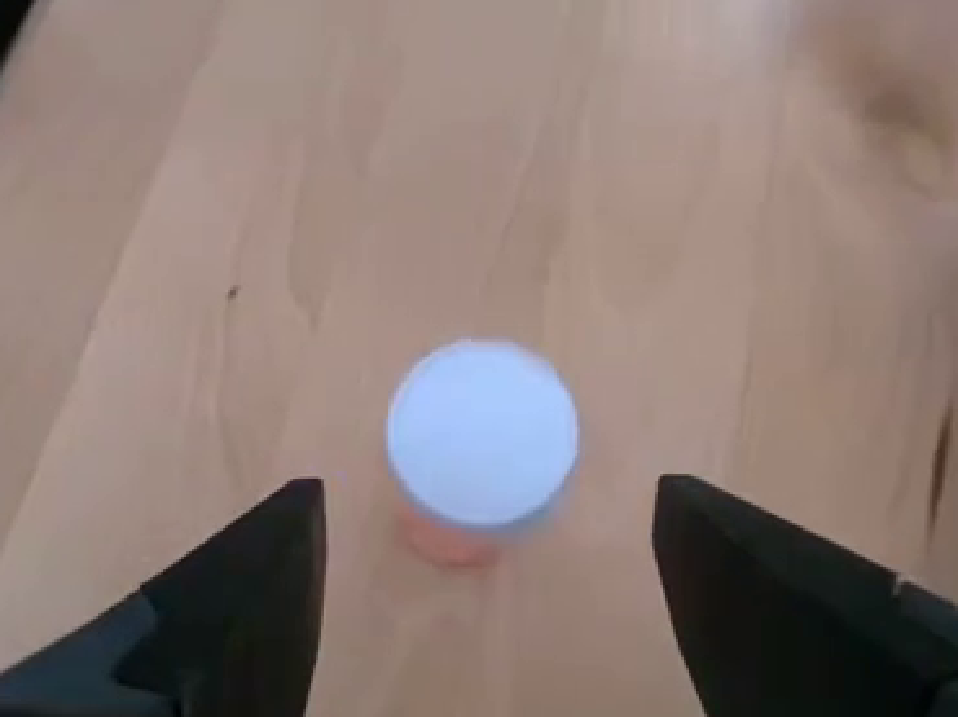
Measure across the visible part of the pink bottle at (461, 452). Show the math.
Actual size ≈ 2.6 cm
Edges: (387, 452), (576, 452)
Apparent size = 576 - 387 = 189 px
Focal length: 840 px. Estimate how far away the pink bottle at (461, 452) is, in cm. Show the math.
Distance = focal length · actual size / apparent size = 840 · 2.6 / 189 = 11.6 cm
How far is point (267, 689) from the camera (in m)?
0.076
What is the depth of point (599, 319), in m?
0.188
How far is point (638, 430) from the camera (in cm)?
18.0
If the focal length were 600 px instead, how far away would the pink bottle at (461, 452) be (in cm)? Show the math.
Distance = focal length · actual size / apparent size = 600 · 2.6 / 189 = 8.3 cm
